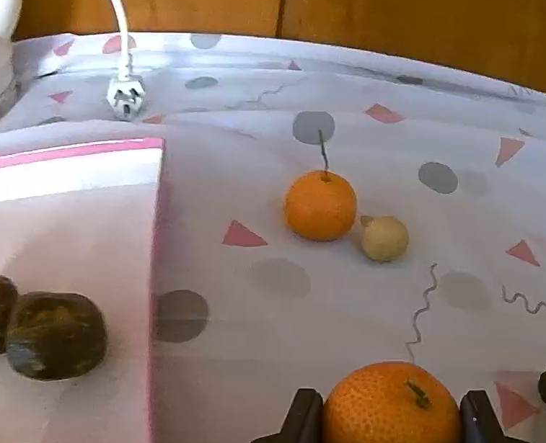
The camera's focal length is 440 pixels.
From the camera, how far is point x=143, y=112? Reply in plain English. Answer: 35.1 centimeters, roughly.
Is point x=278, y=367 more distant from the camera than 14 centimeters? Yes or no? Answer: Yes.
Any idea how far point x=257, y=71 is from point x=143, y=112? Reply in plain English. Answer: Straight line: 12.0 centimeters.
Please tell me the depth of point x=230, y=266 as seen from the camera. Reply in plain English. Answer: I'd estimate 22.6 centimeters.
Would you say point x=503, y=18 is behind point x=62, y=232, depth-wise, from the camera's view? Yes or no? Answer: Yes.
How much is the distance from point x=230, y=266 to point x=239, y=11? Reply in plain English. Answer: They're about 31.0 centimeters apart.
